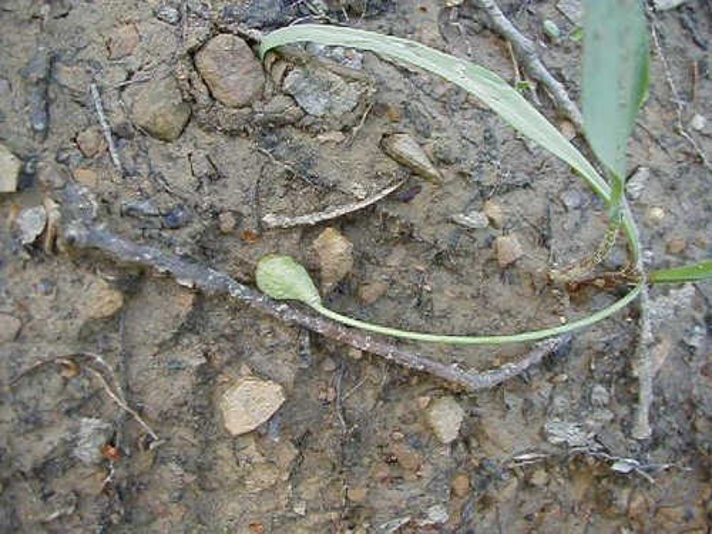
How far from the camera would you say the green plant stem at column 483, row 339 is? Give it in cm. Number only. 29.6
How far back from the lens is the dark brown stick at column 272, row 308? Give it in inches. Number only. 11.6
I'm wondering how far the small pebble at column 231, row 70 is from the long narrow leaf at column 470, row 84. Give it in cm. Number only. 5.6
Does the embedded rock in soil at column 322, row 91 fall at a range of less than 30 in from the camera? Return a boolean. True
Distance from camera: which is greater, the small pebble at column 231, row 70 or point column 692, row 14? point column 692, row 14
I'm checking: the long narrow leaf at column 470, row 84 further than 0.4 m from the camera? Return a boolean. False
